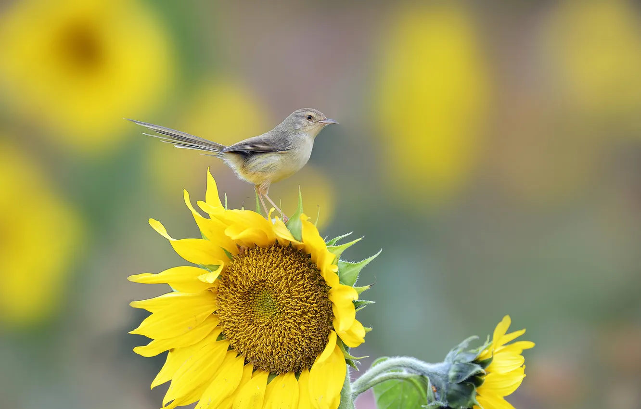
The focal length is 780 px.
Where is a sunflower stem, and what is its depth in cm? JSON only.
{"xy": [396, 366], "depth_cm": 51.0}
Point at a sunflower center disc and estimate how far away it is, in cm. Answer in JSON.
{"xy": [275, 308], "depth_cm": 47.8}
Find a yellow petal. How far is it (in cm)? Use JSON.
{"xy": [178, 316], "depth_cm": 49.3}
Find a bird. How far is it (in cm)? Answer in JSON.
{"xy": [258, 150], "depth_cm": 48.6}
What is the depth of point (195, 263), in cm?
49.4
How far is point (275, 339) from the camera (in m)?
0.475
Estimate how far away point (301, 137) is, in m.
0.493
